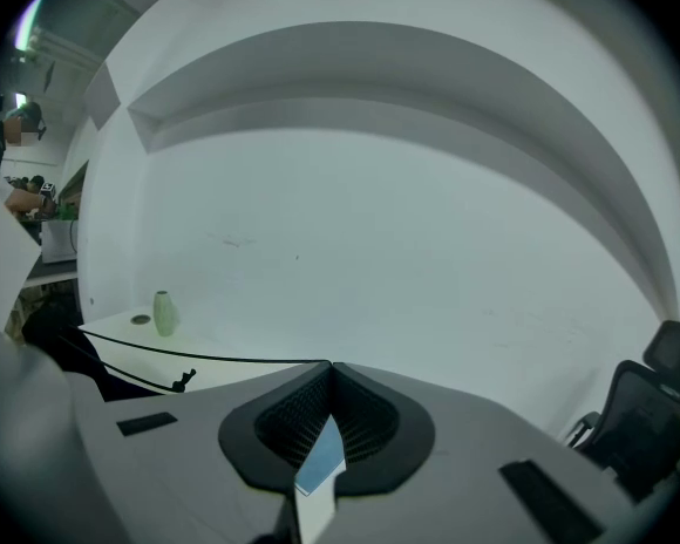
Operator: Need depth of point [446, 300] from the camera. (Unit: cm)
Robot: 28.8 centimetres
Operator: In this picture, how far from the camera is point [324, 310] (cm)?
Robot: 33.4 centimetres
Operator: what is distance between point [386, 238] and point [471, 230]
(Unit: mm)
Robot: 154 millimetres
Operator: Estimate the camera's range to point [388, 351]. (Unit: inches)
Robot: 12.6 inches
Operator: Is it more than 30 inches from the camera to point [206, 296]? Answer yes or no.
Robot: No
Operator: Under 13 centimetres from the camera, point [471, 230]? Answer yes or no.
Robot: No
